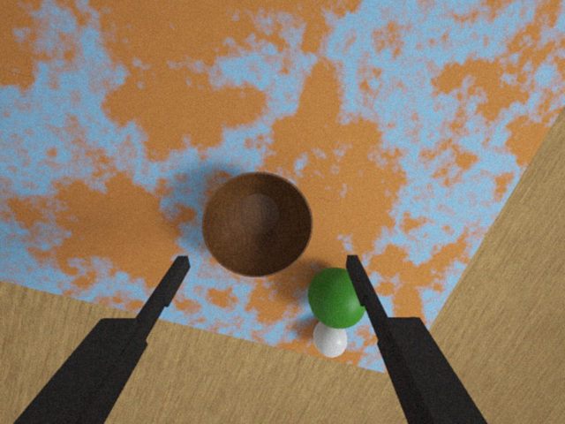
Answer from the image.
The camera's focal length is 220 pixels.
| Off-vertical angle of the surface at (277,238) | 40° |
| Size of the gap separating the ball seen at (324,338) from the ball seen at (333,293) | 14 millimetres |
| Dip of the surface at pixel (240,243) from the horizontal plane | 53° |
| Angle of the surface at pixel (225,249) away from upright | 21° |
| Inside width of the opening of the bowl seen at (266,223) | 99 millimetres |
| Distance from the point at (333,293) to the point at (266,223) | 105 millimetres |
